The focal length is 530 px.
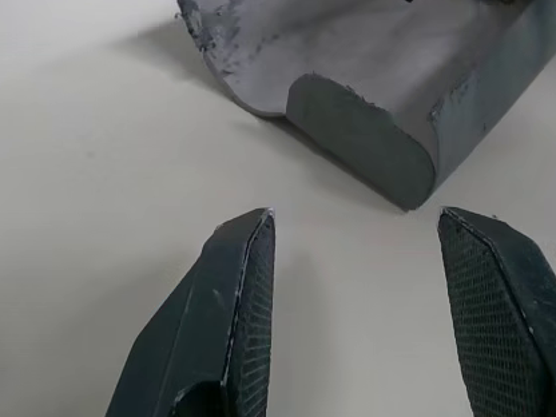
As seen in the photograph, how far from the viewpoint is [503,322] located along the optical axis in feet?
0.230

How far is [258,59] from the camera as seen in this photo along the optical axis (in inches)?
8.26

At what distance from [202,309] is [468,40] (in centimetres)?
19.9

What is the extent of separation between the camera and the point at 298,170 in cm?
17.8

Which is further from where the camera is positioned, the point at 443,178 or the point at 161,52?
the point at 161,52

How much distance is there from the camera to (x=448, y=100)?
0.489ft

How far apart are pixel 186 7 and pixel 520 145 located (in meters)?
0.133

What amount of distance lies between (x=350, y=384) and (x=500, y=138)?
0.119 meters

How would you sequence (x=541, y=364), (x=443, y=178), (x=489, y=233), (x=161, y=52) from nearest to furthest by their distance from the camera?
(x=541, y=364) → (x=489, y=233) → (x=443, y=178) → (x=161, y=52)

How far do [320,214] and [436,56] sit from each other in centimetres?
9.9

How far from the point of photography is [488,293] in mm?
76

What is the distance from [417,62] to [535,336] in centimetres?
17.3

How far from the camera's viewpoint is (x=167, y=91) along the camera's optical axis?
196mm

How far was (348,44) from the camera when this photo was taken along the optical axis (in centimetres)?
22.0

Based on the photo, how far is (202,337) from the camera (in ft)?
0.218

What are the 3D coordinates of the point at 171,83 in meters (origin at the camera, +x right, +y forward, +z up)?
(-0.040, 0.199, 0.047)

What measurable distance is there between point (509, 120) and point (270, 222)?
13.5 cm

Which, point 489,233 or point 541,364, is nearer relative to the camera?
point 541,364

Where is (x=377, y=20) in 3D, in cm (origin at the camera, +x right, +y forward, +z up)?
(4.5, 23.2, 8.4)

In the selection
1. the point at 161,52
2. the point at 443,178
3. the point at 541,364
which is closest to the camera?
the point at 541,364

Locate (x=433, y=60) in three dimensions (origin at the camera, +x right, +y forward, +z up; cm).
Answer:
(6.6, 21.6, 6.2)

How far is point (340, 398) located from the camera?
0.117 m

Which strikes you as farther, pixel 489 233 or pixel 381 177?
pixel 381 177
